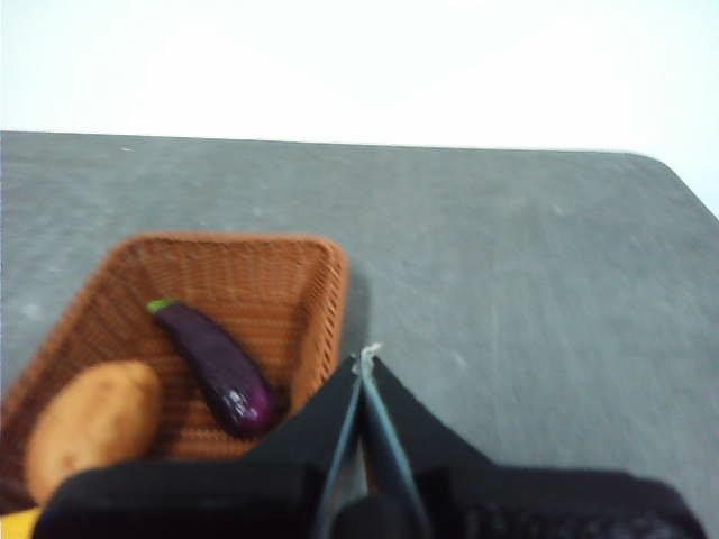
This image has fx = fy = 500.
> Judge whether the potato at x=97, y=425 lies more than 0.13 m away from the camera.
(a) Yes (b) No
a
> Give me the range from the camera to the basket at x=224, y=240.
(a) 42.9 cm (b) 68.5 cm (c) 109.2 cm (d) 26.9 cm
a
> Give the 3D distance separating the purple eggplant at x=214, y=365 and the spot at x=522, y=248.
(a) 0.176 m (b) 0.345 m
b
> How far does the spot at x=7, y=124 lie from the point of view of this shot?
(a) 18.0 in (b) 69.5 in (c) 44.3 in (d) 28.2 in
d
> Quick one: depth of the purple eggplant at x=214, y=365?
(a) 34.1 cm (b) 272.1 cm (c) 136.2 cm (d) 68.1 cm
a
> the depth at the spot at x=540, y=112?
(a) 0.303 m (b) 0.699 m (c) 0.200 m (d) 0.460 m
b
